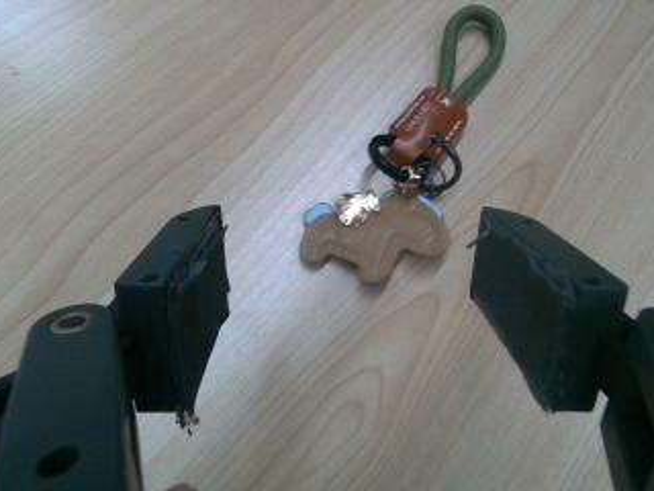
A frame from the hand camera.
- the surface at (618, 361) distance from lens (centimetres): 7.2
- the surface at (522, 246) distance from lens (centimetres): 8.9
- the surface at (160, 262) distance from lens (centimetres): 8.1
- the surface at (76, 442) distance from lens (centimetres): 5.1
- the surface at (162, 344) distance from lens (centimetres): 7.6
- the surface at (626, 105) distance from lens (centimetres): 21.7
